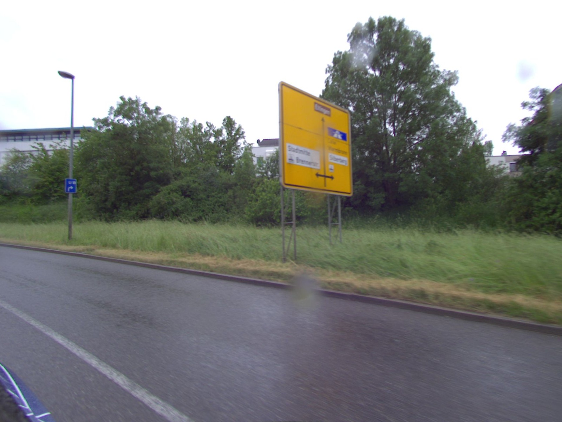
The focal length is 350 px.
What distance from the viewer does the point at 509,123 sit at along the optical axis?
1788cm

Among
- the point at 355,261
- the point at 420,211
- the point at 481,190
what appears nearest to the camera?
the point at 355,261

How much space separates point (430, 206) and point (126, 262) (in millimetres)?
15789

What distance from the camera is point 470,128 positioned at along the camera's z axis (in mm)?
23000

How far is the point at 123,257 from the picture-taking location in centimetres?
1125

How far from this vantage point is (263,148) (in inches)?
2258

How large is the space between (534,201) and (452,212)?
6.10m

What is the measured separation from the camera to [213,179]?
28289 mm

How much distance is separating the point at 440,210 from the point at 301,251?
1529 cm

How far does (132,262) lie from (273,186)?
14854 millimetres

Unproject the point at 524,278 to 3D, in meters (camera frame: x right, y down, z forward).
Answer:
(3.95, 1.07, 5.57)

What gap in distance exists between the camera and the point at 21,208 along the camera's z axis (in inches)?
1475

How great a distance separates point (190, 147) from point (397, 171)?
2785cm

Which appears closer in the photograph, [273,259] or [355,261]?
[355,261]

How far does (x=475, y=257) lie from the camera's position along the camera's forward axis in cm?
689

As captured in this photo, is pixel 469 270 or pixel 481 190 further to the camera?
pixel 481 190

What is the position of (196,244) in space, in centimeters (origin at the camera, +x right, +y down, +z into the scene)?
(-263, 102, 1099)

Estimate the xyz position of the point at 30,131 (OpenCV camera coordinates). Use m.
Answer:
(-41.25, -12.70, 59.09)

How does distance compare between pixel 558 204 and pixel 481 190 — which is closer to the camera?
pixel 558 204

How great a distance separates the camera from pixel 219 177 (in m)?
33.2

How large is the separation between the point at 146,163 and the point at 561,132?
27676 mm

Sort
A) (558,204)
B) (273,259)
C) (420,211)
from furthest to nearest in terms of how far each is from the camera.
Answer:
(420,211), (558,204), (273,259)

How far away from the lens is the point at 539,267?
5237 mm
